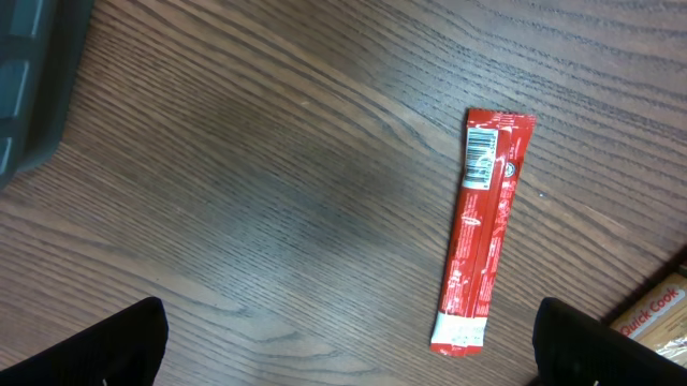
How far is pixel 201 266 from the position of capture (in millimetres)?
227

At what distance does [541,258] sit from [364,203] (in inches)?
4.54

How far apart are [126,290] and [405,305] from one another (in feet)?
0.620

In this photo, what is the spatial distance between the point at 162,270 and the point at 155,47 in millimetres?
138

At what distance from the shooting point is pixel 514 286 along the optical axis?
22.1cm

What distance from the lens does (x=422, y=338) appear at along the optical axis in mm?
235

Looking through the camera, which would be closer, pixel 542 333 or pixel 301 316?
pixel 542 333

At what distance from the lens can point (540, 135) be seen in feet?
0.631

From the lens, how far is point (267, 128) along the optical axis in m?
0.198

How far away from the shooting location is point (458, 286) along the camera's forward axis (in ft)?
0.702

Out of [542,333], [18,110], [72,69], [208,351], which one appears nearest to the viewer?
[542,333]

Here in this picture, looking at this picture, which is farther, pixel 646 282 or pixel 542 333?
pixel 646 282

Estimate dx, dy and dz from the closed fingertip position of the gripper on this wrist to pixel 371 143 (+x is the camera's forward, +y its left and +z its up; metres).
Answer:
(0.102, -0.016, 0.063)

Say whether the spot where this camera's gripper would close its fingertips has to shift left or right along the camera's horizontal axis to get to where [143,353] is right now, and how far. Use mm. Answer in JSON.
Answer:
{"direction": "left", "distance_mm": 50}

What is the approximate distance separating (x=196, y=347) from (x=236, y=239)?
94 mm

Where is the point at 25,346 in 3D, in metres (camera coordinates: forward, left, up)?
(0.255, 0.237, -0.113)

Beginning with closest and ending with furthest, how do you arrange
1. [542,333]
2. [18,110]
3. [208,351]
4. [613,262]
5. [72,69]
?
[542,333] < [18,110] < [72,69] < [613,262] < [208,351]

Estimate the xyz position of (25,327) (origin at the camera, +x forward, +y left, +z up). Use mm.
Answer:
(250, 232, -97)

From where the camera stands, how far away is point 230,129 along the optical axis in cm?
19.9

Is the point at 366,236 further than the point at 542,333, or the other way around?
the point at 366,236

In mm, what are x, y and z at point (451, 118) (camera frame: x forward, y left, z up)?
(192, -58, 42)

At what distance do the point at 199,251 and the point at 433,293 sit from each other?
0.153 m

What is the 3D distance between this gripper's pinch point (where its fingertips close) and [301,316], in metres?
0.151

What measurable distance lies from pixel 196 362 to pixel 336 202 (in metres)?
0.162

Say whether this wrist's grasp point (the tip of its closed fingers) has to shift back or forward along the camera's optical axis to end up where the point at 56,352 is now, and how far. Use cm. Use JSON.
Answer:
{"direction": "back", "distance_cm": 2.9}

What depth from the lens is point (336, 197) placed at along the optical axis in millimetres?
208

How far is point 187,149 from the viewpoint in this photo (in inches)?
8.02
